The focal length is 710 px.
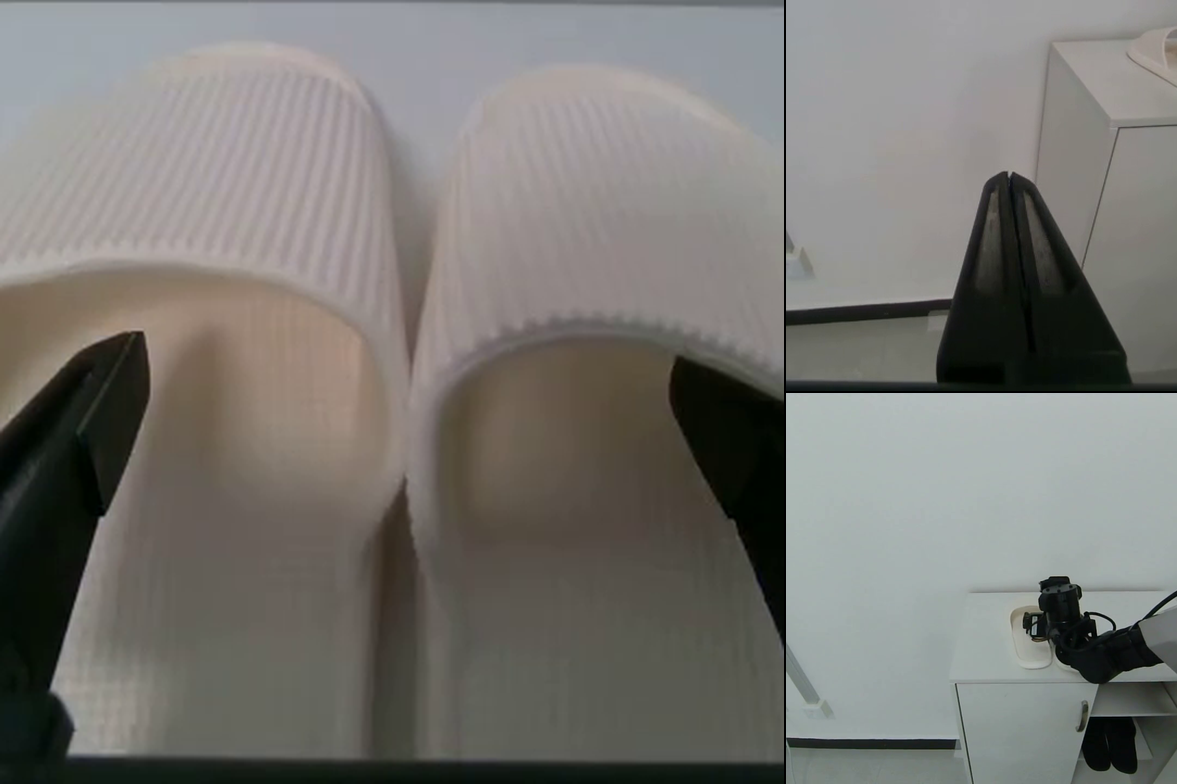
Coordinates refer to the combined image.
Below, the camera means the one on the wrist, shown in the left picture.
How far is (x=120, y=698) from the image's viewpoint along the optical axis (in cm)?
12.7

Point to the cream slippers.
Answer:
[325, 284]

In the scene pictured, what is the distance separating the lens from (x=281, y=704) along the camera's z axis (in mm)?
129

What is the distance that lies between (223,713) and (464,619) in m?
0.05

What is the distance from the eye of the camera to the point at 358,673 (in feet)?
0.43

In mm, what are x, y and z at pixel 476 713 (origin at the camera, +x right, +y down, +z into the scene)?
(15, 59, 130)

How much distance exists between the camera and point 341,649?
0.13 metres

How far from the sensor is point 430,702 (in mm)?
131

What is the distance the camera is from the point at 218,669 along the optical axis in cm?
13.1

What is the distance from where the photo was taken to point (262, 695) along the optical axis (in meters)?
0.13

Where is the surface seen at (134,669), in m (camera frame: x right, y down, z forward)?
(-0.048, 0.051, 0.129)

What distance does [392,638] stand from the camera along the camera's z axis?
137 millimetres
